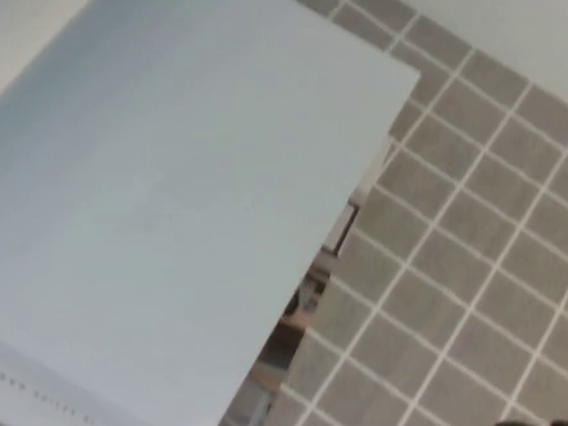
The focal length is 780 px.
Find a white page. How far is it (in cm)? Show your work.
Pixel: (126, 222)
Edges: (2, 97), (303, 272)
Span in the image = √((303 − 2)² + (272 − 97)²) = 348 px
Actual span ≈ 20.1 cm
Depth = focal length × actual span / span in the image = 780 × 20.1 / 348 = 45.1 cm
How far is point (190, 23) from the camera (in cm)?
48.4
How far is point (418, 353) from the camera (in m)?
0.460
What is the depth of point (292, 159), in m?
0.449
